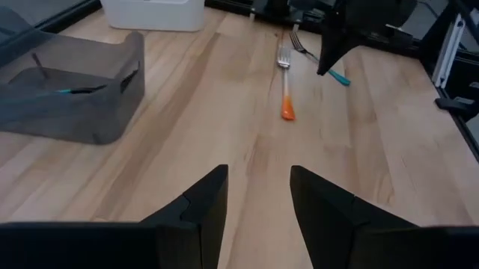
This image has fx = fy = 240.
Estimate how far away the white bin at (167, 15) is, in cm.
43.8
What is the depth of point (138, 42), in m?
0.30
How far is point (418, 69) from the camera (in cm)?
54.0
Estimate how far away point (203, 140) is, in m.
0.32
